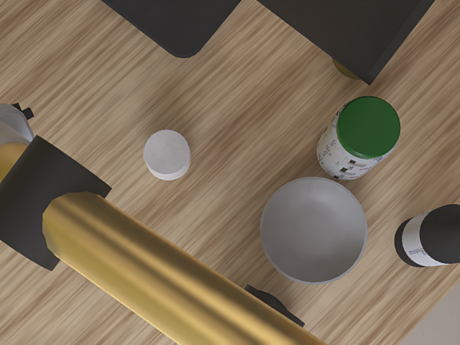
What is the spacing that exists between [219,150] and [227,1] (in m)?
0.185

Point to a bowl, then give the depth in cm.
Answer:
(313, 231), 93.4 cm

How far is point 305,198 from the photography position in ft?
3.072

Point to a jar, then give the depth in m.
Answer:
[359, 137], 0.803 m

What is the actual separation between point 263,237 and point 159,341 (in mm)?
170

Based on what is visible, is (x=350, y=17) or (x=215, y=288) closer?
(x=215, y=288)

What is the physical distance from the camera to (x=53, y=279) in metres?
0.922

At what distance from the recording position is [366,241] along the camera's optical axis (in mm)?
908

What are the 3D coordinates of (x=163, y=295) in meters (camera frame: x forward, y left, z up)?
(0.533, 0.045, -0.083)

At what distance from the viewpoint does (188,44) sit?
95.9cm

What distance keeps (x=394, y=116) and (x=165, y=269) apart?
1.189 feet

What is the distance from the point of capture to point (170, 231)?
36.76 inches

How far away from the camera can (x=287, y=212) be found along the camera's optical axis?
36.80 inches

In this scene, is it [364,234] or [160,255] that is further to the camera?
[364,234]

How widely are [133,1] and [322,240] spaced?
0.369 meters

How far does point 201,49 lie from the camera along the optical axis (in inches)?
38.12

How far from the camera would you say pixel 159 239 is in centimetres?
56.3

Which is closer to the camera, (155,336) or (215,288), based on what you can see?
(215,288)

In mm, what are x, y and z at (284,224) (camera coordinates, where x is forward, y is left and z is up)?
(934, -64, -62)
